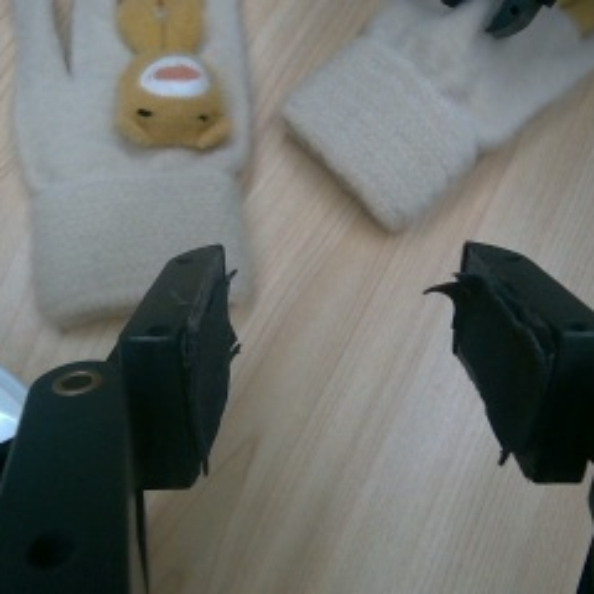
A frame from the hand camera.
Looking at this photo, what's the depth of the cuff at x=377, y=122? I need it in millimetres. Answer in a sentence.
The range from the camera to the cuff at x=377, y=122 is 217 millimetres.
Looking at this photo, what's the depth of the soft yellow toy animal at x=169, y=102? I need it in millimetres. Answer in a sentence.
The range from the camera to the soft yellow toy animal at x=169, y=102 is 198 millimetres.
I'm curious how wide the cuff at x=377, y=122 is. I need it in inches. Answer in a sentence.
The span of the cuff at x=377, y=122 from edge to edge is 2.8 inches.
